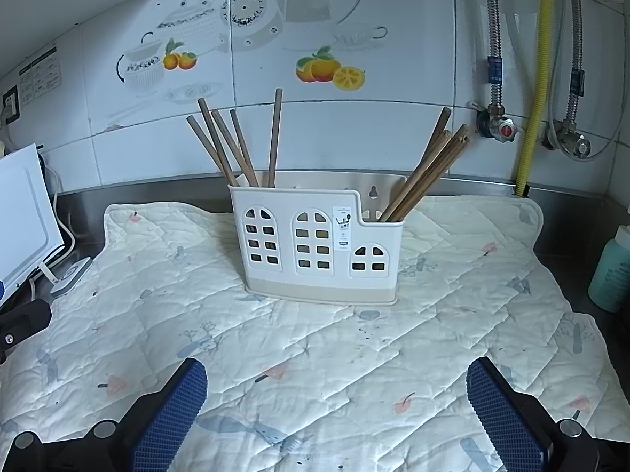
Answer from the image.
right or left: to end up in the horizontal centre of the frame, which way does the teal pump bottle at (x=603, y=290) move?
left
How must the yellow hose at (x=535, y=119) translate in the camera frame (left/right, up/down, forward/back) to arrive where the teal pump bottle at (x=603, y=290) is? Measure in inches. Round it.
right by 4 / down by 10 / back by 1
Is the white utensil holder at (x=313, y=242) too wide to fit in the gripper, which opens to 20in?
No
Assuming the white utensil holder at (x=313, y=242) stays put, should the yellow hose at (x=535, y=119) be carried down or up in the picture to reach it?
down
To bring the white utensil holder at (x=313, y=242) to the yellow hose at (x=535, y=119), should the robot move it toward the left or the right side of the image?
right
